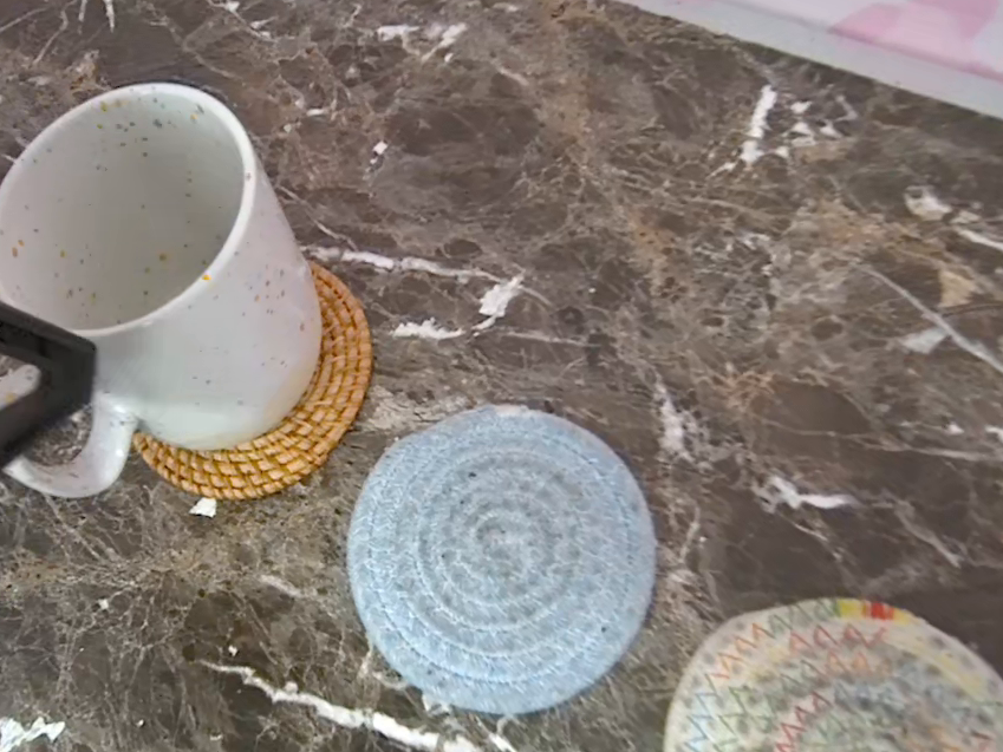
Input: Estimate depth: the blue-grey mat at (499, 561). Give it in centimeters. Reply in plain English.
Output: The distance from the camera to the blue-grey mat at (499, 561) is 27.9 centimeters.
Input: Give me the direct distance from the rattan mat at (260, 451) to the blue-grey mat at (499, 561). Give it in centimeters. Reply in plain English.
Output: A straight line from the rattan mat at (260, 451) to the blue-grey mat at (499, 561) would be 10.4 centimeters long.
Input: The blue-grey mat at (499, 561) — how wide is it in reality? Give it in centimeters. Reply in plain English.
Output: The span of the blue-grey mat at (499, 561) from edge to edge is 10.7 centimeters.
